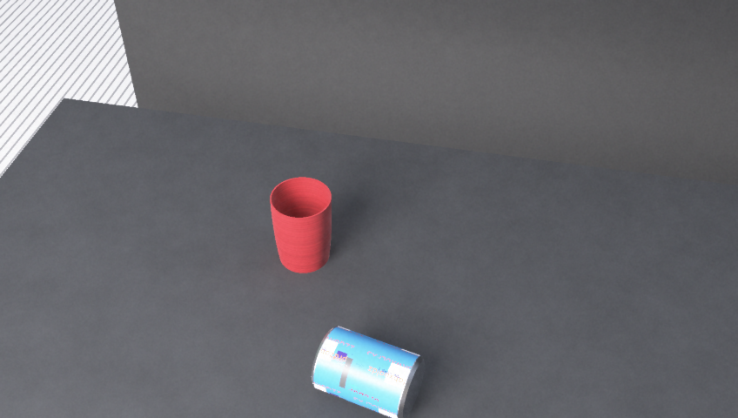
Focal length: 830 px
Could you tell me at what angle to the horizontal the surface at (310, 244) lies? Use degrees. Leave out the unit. 88
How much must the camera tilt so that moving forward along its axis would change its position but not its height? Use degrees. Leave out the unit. 43
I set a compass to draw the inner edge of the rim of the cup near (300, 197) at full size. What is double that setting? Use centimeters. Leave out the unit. 7.4
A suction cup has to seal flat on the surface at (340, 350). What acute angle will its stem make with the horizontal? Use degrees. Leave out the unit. 75
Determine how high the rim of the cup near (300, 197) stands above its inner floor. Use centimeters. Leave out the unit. 10.0
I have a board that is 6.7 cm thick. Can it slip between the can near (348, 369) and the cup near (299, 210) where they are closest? yes
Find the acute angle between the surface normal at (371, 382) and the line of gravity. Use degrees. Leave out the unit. 48
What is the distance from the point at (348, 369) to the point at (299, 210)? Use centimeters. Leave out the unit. 27.8
